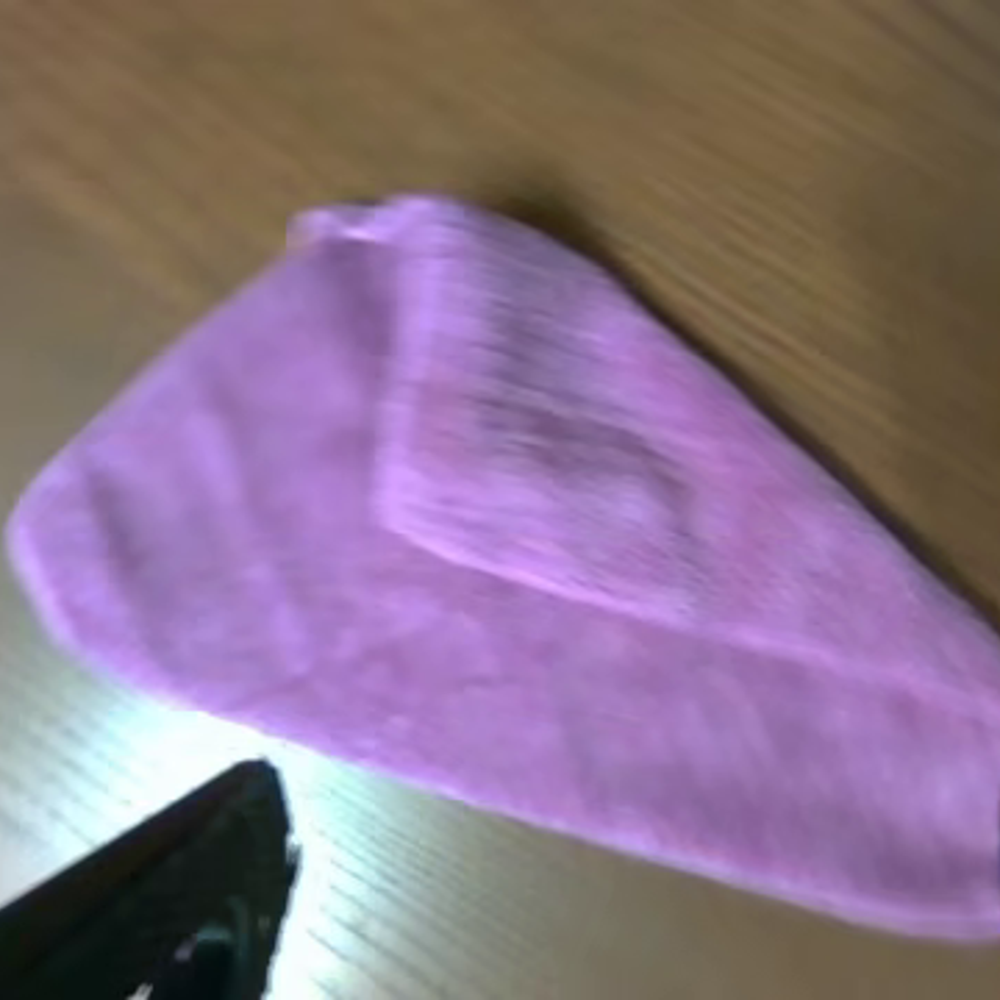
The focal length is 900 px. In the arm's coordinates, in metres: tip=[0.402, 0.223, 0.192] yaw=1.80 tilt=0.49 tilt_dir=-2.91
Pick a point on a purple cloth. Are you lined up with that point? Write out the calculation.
Purple cloth: at (429, 529)
Spot straight below the gripper: (635, 644)
Error right in the image: about -0.068 m
Error up in the image: about 0.036 m
Image right, in the arm's axes = (cos(yaw), sin(yaw)) = (cos(1.80), sin(1.80)) = (-0.227, 0.974)
Image up, in the arm's axes = (-sin(yaw), cos(yaw)) = (-0.974, -0.227)
Move = error right * image right + error up * image up = -0.068 * (-0.227, 0.974) + 0.036 * (-0.974, -0.227) = (-0.020, -0.074) m
Target = tip + move = (0.402, 0.223) + (-0.020, -0.074) = (0.382, 0.149) m
Length of the move = sqrt((-0.020)^2 + (-0.074)^2) = 0.077 m
Lined up (within 0.02 m)? 0.077 >= 0.02, so no
